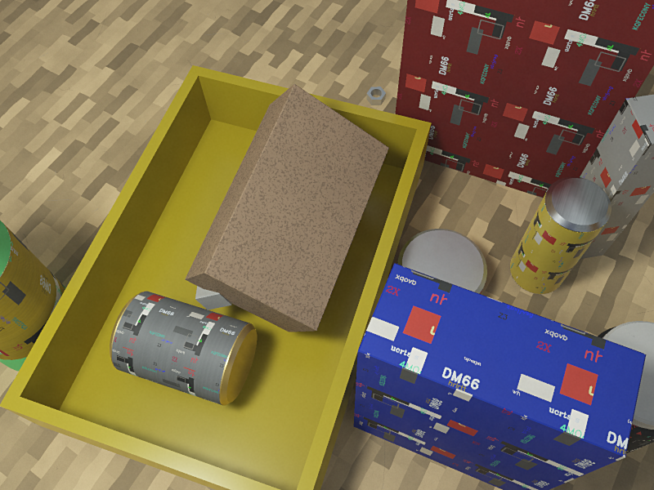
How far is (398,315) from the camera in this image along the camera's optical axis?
1.263ft

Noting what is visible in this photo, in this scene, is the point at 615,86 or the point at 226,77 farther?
the point at 226,77

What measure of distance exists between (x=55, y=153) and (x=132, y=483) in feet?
1.24

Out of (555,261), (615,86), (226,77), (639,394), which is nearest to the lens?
(639,394)

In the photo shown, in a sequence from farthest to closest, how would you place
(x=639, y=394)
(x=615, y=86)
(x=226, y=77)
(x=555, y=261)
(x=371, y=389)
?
1. (x=226, y=77)
2. (x=555, y=261)
3. (x=615, y=86)
4. (x=639, y=394)
5. (x=371, y=389)

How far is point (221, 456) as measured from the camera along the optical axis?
55.4 centimetres

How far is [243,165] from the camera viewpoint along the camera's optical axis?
57.4cm

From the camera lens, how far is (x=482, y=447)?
448 mm

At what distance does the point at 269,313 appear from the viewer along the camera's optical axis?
54.2cm

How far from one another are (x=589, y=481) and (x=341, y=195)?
326 millimetres

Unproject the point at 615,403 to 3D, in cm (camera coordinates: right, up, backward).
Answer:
(16.3, -8.9, -35.7)

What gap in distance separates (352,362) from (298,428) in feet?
0.31

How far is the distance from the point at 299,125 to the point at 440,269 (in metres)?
0.19

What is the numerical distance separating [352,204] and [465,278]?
0.13m

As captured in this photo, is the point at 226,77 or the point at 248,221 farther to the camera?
the point at 226,77

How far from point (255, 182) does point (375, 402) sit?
0.667 ft

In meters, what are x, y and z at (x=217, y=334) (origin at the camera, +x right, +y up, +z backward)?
(-0.092, -0.075, -0.530)

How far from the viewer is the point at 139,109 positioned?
29.24 inches

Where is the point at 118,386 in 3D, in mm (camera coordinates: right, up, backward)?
(-193, -131, -586)

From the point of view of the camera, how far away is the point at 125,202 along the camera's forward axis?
59.4cm

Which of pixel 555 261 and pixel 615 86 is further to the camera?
pixel 555 261

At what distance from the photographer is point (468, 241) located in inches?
24.05

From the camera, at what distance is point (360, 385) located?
1.434ft
